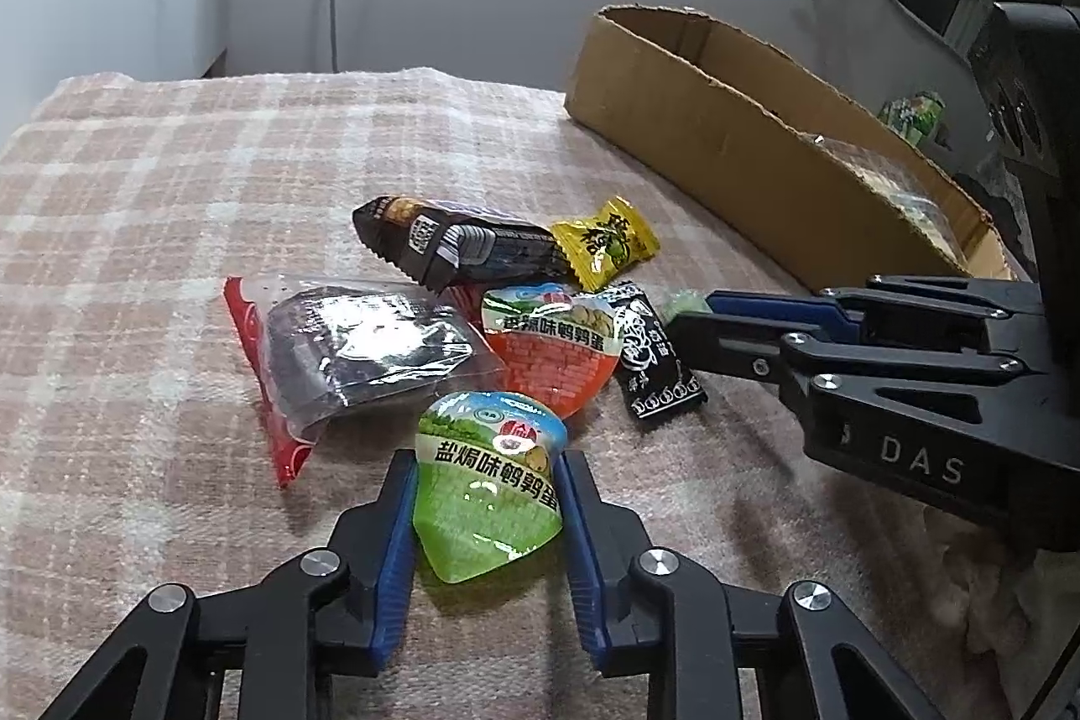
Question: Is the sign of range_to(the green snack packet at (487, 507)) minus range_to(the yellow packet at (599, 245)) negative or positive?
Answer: negative

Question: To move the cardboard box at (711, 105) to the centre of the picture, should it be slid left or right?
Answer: left

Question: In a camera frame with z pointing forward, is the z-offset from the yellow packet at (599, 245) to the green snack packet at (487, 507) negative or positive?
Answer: negative

